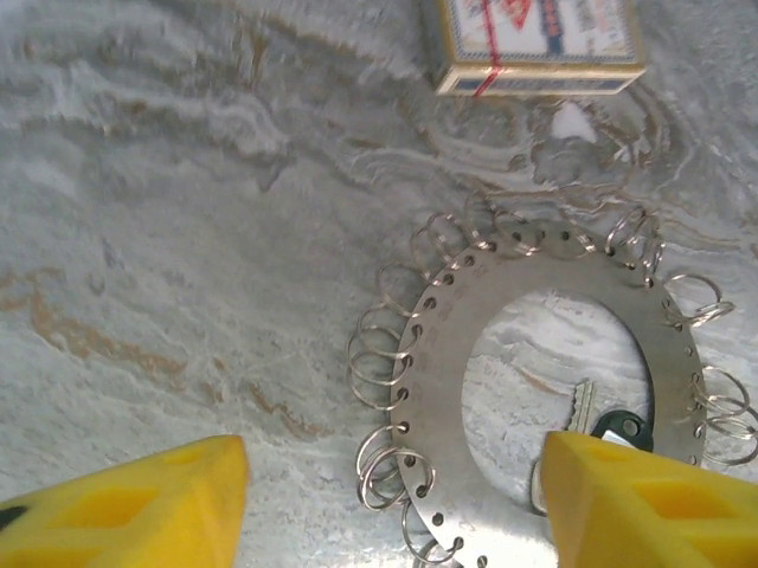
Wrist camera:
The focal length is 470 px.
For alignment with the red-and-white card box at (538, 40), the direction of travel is right.
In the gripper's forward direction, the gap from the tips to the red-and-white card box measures fourteen centimetres.
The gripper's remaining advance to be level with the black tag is seven centimetres.
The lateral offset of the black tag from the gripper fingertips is nine centimetres to the right.
